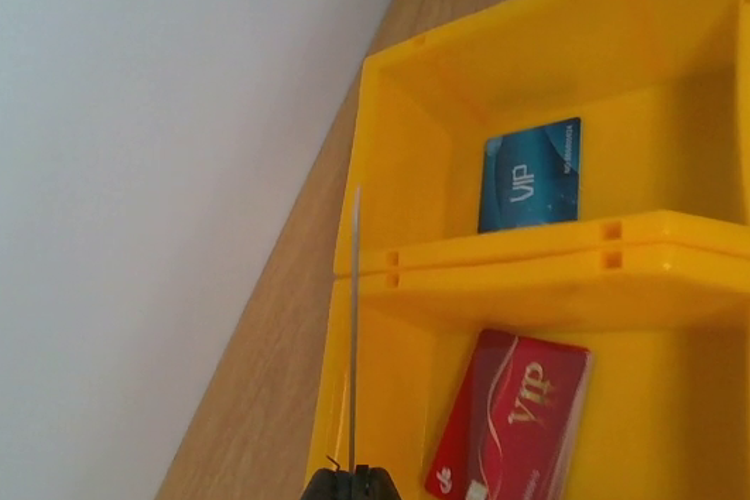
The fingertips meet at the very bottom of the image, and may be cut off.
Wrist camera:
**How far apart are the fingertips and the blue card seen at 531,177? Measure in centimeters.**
23.8 cm

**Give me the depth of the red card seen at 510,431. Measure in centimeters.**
25.0 cm

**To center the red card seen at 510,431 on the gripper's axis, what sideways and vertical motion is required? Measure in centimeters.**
right 7.1 cm / down 8.9 cm

